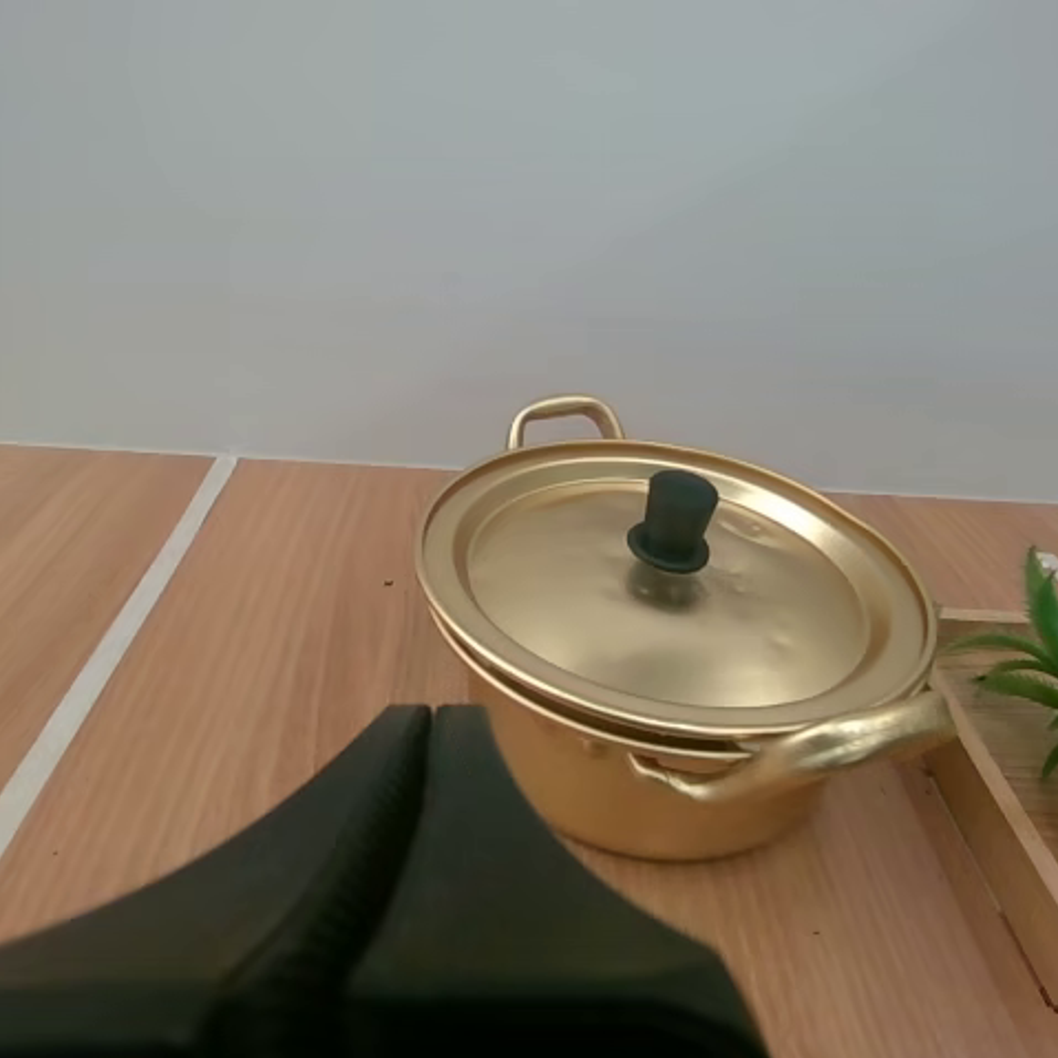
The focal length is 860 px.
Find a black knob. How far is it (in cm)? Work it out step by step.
Location: (681, 498)
Edge pixels: (664, 571), (680, 471)
Span in the image = √((680 - 664)² + (571 - 471)²) = 101 px
True span ≈ 3.3 cm
Depth = focal length × true span / span in the image = 860 × 3.3 / 101 = 28.1 cm
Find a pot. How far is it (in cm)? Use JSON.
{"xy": [685, 639], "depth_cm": 25.3}
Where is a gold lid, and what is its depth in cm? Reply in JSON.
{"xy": [805, 623], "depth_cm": 26.8}
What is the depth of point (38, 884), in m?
0.254
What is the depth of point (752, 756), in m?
0.214
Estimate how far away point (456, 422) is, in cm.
48.3
